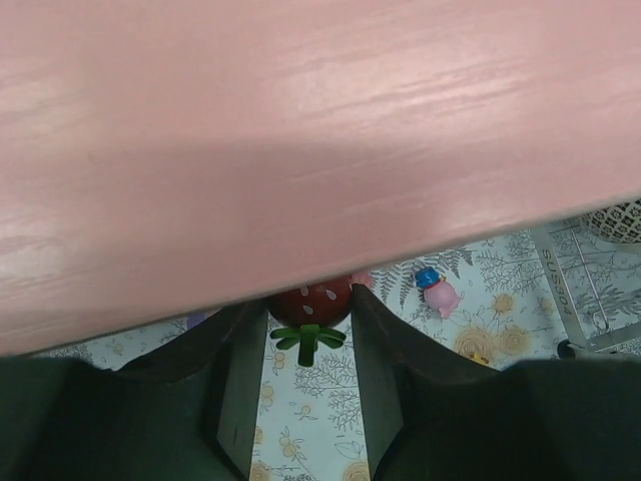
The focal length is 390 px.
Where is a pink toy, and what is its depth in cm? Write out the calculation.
Location: (442, 298)
Edge pixels: (417, 274), (454, 309)
Size in the image = √((454 − 417)² + (309 − 274)²) = 51 px
Actual size ≈ 5.1 cm
Depth = focal length × actual size ÷ size in the image = 390 × 5.1 ÷ 51 = 39.0 cm
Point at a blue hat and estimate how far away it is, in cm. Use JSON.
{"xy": [426, 276], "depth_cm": 38.3}
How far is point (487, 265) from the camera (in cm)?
40.5
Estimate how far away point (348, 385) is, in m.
0.393
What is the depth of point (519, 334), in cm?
39.8
